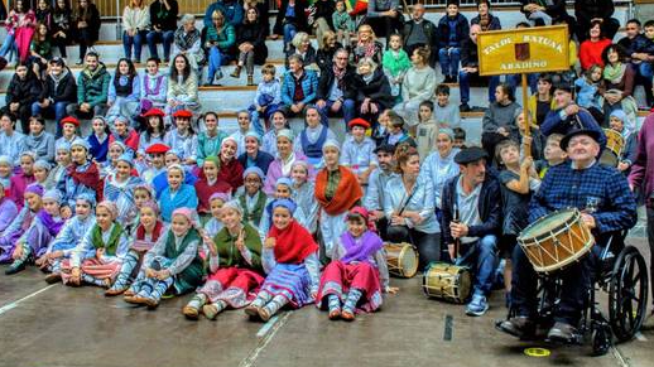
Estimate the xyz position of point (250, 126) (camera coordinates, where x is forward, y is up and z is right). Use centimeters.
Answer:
(1170, 82, -110)

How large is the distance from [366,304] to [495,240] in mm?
1281

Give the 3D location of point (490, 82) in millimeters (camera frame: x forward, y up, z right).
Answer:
(12095, 1507, 2440)

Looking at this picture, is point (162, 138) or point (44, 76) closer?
point (162, 138)

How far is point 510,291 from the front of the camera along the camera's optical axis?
588cm

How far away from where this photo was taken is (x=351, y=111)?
38.2 ft

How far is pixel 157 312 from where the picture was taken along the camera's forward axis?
7.20m

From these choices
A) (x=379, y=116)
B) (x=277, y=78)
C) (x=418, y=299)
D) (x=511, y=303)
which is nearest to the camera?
(x=511, y=303)

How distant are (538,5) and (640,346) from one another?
28.1 ft

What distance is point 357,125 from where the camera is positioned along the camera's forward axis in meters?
10.3

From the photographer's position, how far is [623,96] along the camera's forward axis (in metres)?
11.4

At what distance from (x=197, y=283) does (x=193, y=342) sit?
63.7 inches

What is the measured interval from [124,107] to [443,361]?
8.76 m

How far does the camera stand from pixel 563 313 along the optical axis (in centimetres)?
555

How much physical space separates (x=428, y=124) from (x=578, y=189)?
15.6 feet

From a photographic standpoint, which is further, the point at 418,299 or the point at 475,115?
the point at 475,115

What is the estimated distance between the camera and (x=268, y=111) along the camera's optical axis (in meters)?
12.2

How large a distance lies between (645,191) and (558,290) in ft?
3.42

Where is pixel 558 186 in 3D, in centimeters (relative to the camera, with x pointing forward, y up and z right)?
(597, -2, 170)

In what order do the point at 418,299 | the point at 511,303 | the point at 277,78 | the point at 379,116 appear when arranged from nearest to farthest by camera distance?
the point at 511,303, the point at 418,299, the point at 379,116, the point at 277,78

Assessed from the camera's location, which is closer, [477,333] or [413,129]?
[477,333]

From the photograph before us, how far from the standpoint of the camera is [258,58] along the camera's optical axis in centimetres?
1410

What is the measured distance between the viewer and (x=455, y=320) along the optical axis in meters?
6.71
